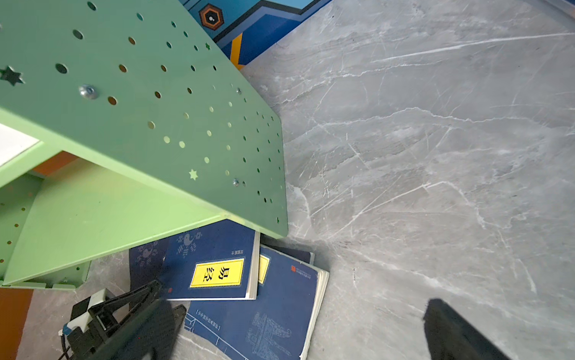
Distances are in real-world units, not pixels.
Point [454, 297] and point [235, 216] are 23 cm apart.
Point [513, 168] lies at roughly 26 cm from the camera.
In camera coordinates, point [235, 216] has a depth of 27 cm.
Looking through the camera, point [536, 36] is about 29 cm away.
